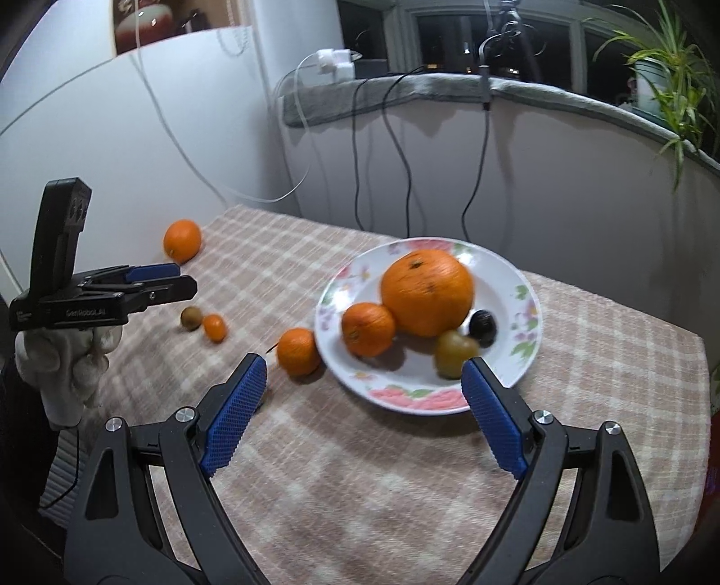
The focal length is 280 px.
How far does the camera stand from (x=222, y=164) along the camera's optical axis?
1.527 ft

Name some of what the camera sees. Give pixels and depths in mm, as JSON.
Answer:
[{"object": "greenish plum", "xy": [453, 353], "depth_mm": 173}, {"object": "kiwi", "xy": [191, 317], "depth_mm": 259}, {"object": "dark plum", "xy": [483, 325], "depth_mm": 193}, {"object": "floral white plate", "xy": [518, 311], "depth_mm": 196}, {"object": "small mandarin", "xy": [215, 327], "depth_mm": 243}, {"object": "large orange", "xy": [181, 240], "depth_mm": 355}]

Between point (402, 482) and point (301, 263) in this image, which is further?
point (301, 263)

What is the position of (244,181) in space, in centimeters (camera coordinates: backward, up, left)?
(-52.6, 21.9, 25.1)

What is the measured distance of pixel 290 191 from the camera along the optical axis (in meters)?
0.642

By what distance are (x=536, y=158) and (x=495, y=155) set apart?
0.214ft

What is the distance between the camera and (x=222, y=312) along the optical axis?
0.281 m

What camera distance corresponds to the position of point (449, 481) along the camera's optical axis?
13.5 cm

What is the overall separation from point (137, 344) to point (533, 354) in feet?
1.320

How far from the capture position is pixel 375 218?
56.9 centimetres

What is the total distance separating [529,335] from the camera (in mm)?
172

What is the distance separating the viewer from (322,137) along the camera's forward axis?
19.68 inches

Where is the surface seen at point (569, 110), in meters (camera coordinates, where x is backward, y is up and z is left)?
(-0.235, 0.233, -0.276)

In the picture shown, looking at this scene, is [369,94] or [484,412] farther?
[369,94]

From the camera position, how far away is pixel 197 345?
0.246 meters

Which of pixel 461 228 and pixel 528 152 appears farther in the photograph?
pixel 461 228

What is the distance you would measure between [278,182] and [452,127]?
416mm

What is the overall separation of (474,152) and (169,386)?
1.629 feet
